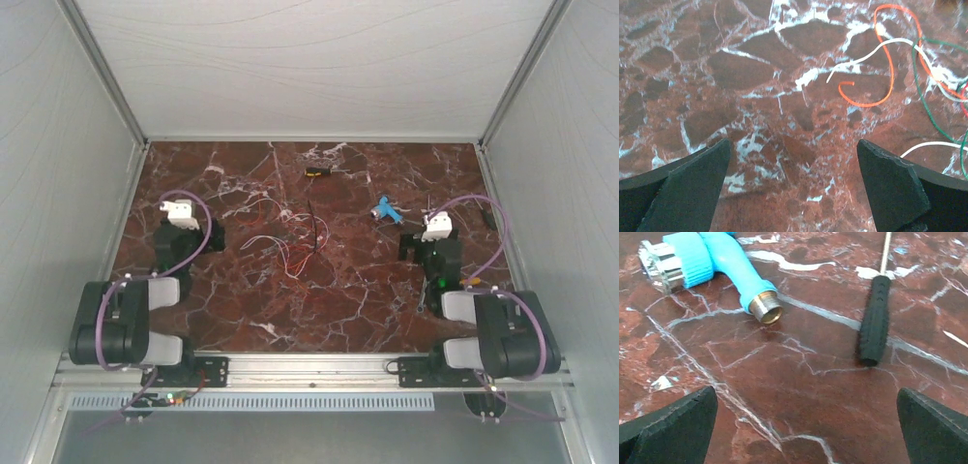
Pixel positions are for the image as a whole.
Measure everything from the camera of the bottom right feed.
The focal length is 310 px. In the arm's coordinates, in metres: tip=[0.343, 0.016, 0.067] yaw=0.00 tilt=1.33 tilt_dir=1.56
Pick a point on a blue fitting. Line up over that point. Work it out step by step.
Blue fitting: pixel (709, 257)
Spot straight below the gripper: (794, 421)
Gap right in the image ≈ -0.063 m
Gap up in the image ≈ 0.108 m
Image right, in the arm's axes = (cos(yaw), sin(yaw)) = (cos(0.00), sin(0.00)) = (1.000, 0.000)
Image up, in the arm's axes = (-sin(yaw), cos(yaw)) = (0.000, 1.000)
Move = gap right × image right + gap up × image up = -0.063 × (1.000, 0.000) + 0.108 × (0.000, 1.000) = (-0.063, 0.108) m
Target = tip + move = (0.343, 0.016) + (-0.063, 0.108) = (0.280, 0.124) m
Distance to move = √((-0.063)² + 0.108²) = 0.125 m
Lined up already (within 0.02 m)? 0.125 ≥ 0.02, so no
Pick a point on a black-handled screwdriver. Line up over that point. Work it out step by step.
Black-handled screwdriver: pixel (873, 327)
Spot straight below the gripper: (794, 421)
Gap right in the image ≈ 0.054 m
Gap up in the image ≈ 0.063 m
Image right, in the arm's axes = (cos(yaw), sin(yaw)) = (cos(0.00), sin(0.00)) = (1.000, 0.000)
Image up, in the arm's axes = (-sin(yaw), cos(yaw)) = (0.000, 1.000)
Move = gap right × image right + gap up × image up = 0.054 × (1.000, 0.000) + 0.063 × (0.000, 1.000) = (0.054, 0.063) m
Target = tip + move = (0.343, 0.016) + (0.054, 0.063) = (0.397, 0.079) m
Distance to move = √(0.054² + 0.063²) = 0.083 m
Lined up already (within 0.02 m)? 0.083 ≥ 0.02, so no
